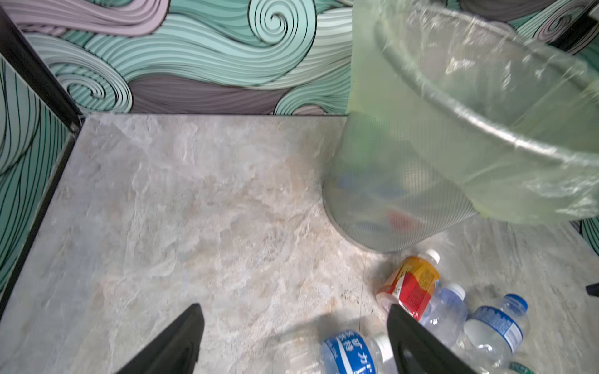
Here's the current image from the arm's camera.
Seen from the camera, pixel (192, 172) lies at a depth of 41.2 cm.
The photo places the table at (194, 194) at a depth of 38.9 cm.
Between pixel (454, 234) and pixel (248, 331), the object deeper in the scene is pixel (454, 234).
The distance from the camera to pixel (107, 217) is 34.3 cm.
